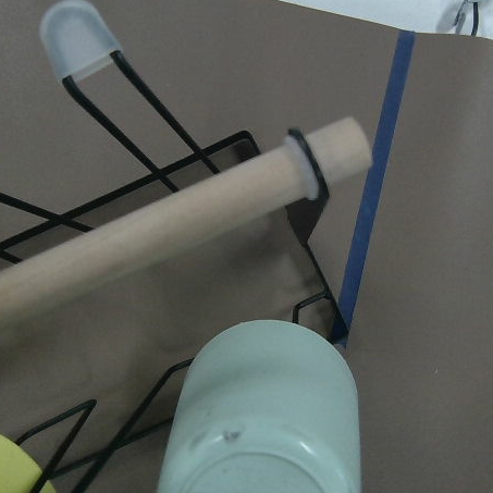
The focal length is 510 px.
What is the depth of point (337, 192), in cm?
30.1
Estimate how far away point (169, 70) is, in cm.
30.9
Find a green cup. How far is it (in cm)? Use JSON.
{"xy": [262, 417], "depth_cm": 14.2}
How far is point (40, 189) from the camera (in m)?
0.304
